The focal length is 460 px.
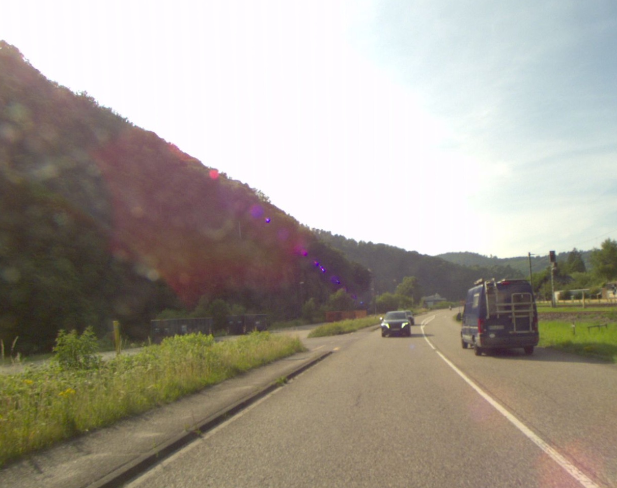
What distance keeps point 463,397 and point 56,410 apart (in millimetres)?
6545

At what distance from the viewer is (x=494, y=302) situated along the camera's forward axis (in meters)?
12.6

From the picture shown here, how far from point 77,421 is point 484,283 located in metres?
11.5

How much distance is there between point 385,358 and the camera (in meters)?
16.3

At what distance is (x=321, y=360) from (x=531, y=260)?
2096 inches

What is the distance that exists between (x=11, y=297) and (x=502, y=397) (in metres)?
96.5

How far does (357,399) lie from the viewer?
28.5ft

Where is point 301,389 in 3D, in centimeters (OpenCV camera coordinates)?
(-9, 334, 1040)

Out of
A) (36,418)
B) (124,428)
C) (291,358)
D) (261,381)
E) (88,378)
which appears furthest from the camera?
(291,358)

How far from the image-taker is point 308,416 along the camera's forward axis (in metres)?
7.52

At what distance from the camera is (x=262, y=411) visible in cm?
810

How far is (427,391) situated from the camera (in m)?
9.08

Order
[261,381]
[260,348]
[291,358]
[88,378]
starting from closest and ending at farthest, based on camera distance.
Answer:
[88,378] < [261,381] < [260,348] < [291,358]

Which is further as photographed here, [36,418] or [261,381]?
[261,381]

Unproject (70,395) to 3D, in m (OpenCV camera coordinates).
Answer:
(-3.47, 2.29, 7.30)

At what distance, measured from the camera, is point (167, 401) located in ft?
28.0

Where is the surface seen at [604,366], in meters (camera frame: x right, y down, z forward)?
(8.08, 3.25, 11.17)

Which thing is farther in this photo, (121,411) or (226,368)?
(226,368)

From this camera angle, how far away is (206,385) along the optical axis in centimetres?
1017

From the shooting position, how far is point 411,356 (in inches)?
650

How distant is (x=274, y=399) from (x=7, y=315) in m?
92.3

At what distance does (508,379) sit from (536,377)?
659 millimetres
